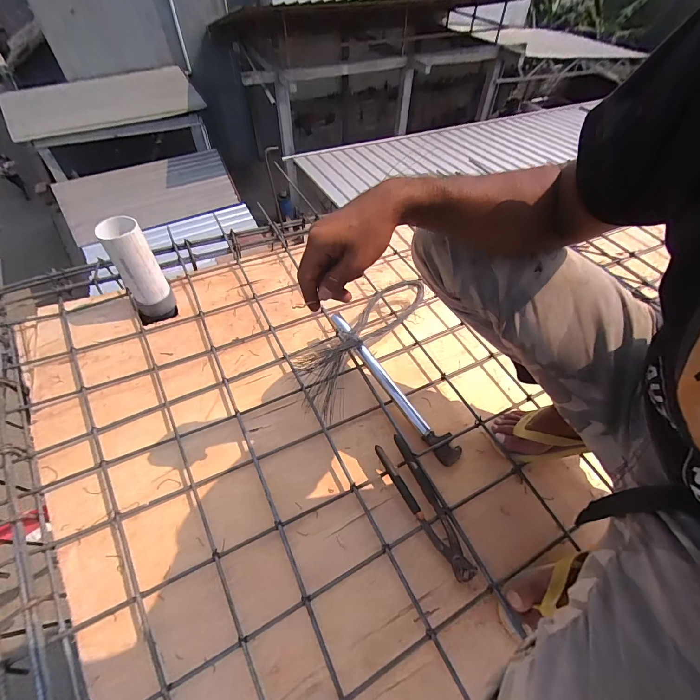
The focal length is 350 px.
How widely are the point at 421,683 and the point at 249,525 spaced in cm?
30.7

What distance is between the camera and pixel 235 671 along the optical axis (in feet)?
1.482

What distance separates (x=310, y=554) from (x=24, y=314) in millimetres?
855

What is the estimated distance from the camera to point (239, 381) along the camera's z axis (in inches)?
28.27

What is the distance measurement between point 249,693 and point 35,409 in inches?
23.96

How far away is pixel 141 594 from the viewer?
0.481m

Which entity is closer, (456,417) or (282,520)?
(282,520)

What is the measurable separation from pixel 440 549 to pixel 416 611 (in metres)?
0.086

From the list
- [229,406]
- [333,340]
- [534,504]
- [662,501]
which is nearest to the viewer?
[662,501]

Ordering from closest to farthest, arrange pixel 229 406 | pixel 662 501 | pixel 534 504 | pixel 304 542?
pixel 662 501 < pixel 304 542 < pixel 534 504 < pixel 229 406

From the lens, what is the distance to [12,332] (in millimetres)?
802

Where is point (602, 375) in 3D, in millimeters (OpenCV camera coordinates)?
(311, 31, 431)

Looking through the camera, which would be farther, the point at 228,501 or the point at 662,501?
the point at 228,501

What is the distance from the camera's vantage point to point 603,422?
438 millimetres

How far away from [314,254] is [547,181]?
0.261m

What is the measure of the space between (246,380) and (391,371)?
0.305m

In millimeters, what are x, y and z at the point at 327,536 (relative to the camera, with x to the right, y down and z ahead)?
(-35, 290, 544)

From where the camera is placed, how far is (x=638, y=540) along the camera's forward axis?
0.326 metres

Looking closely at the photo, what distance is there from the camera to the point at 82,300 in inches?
33.78

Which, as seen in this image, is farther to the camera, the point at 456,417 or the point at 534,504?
the point at 456,417

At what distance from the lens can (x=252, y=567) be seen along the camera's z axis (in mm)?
513

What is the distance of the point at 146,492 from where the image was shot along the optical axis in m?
0.573

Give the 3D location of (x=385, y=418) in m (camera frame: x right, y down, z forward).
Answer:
(0.068, 0.132, 0.675)
